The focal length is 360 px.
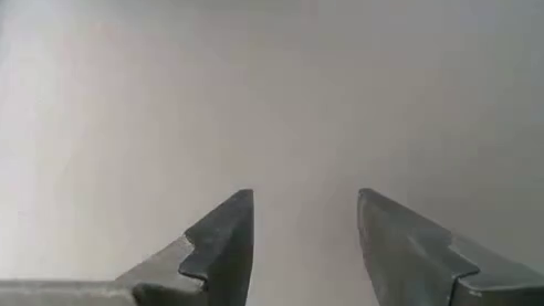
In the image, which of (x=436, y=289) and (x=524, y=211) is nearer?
(x=436, y=289)

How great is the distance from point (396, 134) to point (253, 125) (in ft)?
0.234

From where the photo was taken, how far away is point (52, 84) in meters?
0.252

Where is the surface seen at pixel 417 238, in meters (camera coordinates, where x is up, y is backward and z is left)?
(-0.017, -0.073, -0.029)

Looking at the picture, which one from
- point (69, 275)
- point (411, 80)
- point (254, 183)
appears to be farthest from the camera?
point (69, 275)

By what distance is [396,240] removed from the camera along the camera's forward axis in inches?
3.05

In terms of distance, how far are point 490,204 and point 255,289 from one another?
0.112 metres

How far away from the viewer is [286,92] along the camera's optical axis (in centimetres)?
18.3

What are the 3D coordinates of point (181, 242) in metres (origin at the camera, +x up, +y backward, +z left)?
(-0.018, -0.072, 0.018)

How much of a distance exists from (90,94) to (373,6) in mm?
185

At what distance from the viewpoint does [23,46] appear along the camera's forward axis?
10.60 inches

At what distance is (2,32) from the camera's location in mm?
282

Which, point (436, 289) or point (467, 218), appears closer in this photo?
point (436, 289)

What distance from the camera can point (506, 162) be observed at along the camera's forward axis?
0.473 feet

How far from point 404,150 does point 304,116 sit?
5.0 cm

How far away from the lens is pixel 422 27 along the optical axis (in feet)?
0.528

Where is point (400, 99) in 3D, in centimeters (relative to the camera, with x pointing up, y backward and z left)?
(2.4, -16.2, -5.8)

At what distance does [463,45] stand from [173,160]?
15.8 centimetres

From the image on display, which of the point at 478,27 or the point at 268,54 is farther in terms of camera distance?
the point at 268,54

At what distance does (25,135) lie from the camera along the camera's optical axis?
0.845 feet

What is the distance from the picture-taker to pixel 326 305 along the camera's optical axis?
16.5 cm

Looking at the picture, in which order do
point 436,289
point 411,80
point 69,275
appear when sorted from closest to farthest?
1. point 436,289
2. point 411,80
3. point 69,275

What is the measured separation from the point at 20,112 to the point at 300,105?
0.219 m
